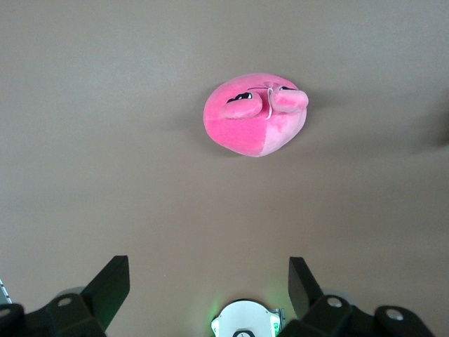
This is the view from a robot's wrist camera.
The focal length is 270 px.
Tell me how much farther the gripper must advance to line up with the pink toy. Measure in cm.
24.6
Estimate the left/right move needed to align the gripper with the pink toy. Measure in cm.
5.3 right
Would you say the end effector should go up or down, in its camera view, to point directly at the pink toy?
up
